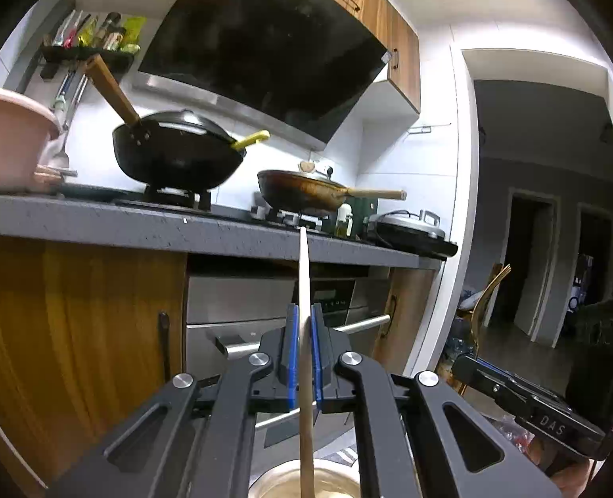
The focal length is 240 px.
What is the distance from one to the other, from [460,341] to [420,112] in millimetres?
1459

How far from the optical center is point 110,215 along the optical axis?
20.7 cm

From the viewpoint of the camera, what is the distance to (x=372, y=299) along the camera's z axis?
66.3 centimetres

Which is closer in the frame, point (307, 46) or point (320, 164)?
point (307, 46)

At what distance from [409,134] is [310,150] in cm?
55.9

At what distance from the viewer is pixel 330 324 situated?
552 millimetres

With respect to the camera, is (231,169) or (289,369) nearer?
(289,369)

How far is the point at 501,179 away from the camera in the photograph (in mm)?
2548

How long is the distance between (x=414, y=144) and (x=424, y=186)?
0.253 metres

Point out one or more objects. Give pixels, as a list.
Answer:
- metal bowl [285,487]

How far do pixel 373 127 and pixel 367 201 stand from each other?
531 millimetres

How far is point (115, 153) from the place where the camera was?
1.301 feet

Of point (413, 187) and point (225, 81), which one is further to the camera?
point (413, 187)

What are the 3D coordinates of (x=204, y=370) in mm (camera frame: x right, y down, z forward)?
(-173, 206, 349)

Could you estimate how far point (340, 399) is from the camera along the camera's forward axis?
66 millimetres

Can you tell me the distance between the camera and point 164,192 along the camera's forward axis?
0.515 metres

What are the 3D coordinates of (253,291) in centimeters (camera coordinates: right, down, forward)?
(-8.9, 7.1, 39.5)

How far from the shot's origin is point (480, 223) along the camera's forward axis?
9.139 feet
